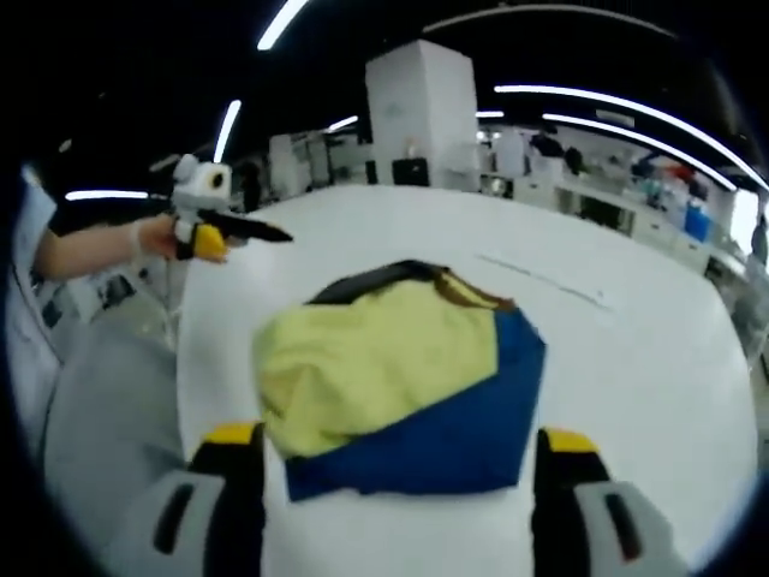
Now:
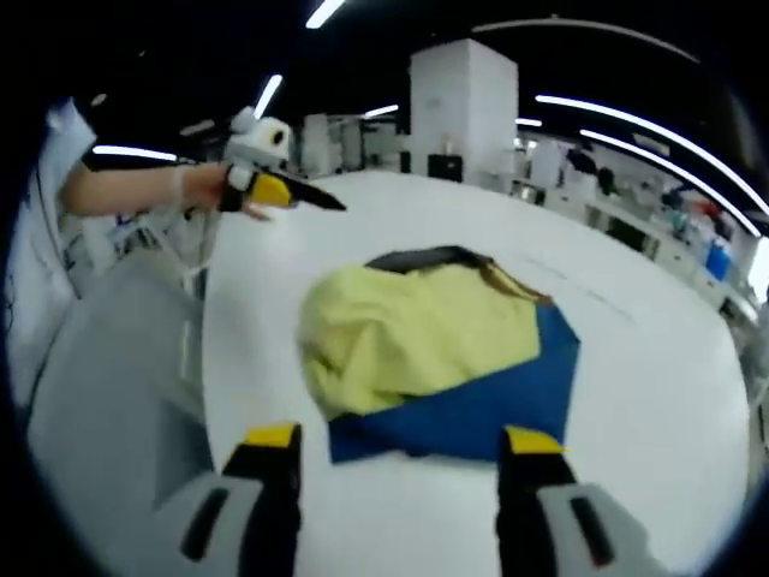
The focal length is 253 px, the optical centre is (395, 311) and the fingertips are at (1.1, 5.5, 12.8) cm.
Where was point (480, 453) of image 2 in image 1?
[434, 484]
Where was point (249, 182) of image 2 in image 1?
[191, 234]
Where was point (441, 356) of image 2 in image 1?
[387, 388]
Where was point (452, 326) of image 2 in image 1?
[401, 352]
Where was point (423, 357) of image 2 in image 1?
[367, 392]
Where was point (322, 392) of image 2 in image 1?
[274, 436]
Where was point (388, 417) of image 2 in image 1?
[336, 458]
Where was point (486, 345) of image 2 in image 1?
[437, 368]
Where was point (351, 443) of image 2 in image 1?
[305, 483]
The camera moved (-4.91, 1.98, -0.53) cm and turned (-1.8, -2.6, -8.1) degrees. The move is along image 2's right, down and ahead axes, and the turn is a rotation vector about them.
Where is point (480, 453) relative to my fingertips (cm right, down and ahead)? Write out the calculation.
Same point in image 1: (434, 484)
Lens distortion: too large to triangulate
Depth ≈ 15.4 cm
Right of the camera ≈ 6.1 cm
Down from the camera ≈ 10.3 cm
Offset = (right, down, depth) − fingertips = (6.1, 10.3, 15.4) − (1.1, 5.5, 12.8) = (5.0, 4.8, 2.6) cm
Between the fingers? no
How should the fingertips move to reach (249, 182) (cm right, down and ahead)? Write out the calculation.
Same point in image 1: (191, 234)
Lens distortion: too large to triangulate
Depth ≈ 20.0 cm
Right of the camera ≈ -14.8 cm
Down from the camera ≈ -13.1 cm
Offset = (right, down, depth) − fingertips = (-14.8, -13.1, 20.0) − (1.1, 5.5, 12.8) = (-15.9, -18.6, 7.2) cm
Between the fingers? no
